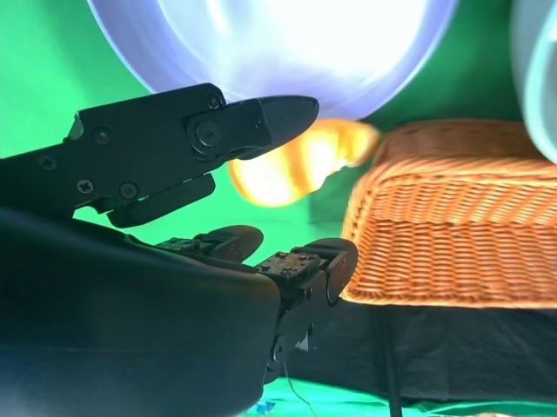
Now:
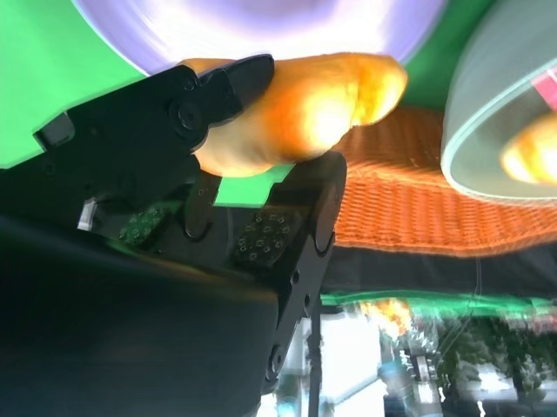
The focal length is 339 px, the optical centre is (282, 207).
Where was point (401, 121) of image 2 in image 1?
[457, 129]
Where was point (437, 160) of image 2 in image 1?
[516, 153]
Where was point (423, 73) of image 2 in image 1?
[470, 66]
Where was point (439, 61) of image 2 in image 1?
[487, 46]
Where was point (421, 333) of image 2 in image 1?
out of view
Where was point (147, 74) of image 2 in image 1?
hidden
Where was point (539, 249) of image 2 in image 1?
out of view
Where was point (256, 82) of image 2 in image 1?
on the gripper
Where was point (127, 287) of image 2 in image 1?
on the gripper
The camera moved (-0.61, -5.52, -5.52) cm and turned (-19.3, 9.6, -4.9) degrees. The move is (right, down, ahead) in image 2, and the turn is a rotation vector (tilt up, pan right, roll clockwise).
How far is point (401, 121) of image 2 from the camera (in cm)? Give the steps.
Match in image 1: (457, 129)
Lens distortion: small
With the camera's turn undone = (457, 129) rotated by (19.3, -9.6, 4.9) degrees = (419, 20)
Parallax in y = 20 - 121 = -101 px
Pixels from centre = 20 - 207 = -187 px
Depth = (focal length * move down - pixels from centre * move ahead) / parallax = (339 * (-5.52) - (-187) * (-5.52)) / (-101) = (-1871.28 - 1032.24) / (-101) = -2903.52 / (-101) = 28.7 cm
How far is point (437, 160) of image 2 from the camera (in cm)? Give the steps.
Match in image 1: (516, 153)
Lens distortion: small
With the camera's turn undone = (516, 153) rotated by (19.3, -9.6, 4.9) degrees = (467, 56)
Parallax in y = 56 - 160 = -104 px
Pixels from centre = 56 - 207 = -151 px
Depth = (focal length * move down - pixels from centre * move ahead) / parallax = (339 * (-5.52) - (-151) * (-5.52)) / (-104) = (-1871.28 - 833.52) / (-104) = -2704.8 / (-104) = 26.0 cm
